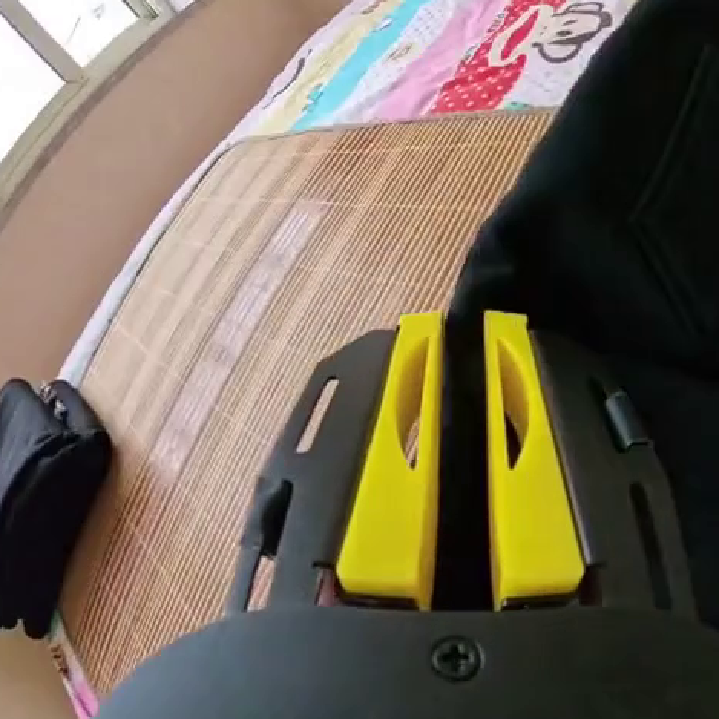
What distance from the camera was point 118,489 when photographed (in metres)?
0.44

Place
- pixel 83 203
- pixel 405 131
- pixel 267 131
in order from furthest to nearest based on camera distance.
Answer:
1. pixel 83 203
2. pixel 267 131
3. pixel 405 131

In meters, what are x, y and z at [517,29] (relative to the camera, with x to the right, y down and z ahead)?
(0.189, -0.441, 0.442)

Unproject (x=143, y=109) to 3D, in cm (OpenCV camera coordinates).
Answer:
(-64.6, -67.4, 103.6)

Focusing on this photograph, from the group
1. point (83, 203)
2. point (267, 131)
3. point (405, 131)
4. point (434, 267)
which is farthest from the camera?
point (83, 203)

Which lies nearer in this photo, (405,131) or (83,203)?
(405,131)

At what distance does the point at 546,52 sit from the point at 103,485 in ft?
2.36

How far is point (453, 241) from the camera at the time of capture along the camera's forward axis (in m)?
0.33

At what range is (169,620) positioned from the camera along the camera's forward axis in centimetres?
32.3

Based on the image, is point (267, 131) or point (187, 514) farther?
point (267, 131)

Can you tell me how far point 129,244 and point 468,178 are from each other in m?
1.10

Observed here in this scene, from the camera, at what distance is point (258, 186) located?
22.48 inches

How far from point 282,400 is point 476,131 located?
0.31 m

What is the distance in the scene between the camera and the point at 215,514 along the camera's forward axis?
341 millimetres

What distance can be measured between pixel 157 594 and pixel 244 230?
411 mm

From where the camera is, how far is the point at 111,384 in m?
0.56

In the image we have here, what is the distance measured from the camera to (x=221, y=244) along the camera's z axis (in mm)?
545

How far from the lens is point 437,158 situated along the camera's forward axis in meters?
0.39

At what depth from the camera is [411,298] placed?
1.057 ft

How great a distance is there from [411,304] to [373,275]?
0.181 ft

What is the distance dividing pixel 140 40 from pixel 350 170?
1078 millimetres

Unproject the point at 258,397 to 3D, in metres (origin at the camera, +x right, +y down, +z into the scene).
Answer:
(-0.088, 0.033, 0.370)
